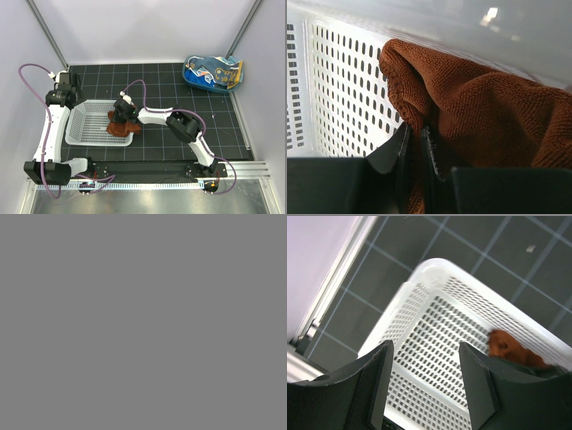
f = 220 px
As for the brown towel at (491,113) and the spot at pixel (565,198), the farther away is the brown towel at (491,113).
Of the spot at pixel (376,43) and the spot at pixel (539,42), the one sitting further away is the spot at pixel (376,43).
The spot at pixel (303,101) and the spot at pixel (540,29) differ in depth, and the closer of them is the spot at pixel (540,29).
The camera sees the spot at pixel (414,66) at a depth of 12.8 centimetres.
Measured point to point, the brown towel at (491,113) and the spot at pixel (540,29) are 4.9 centimetres apart.
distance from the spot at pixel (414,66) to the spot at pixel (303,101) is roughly 20.3 centimetres
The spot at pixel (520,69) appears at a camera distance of 12.1 centimetres.
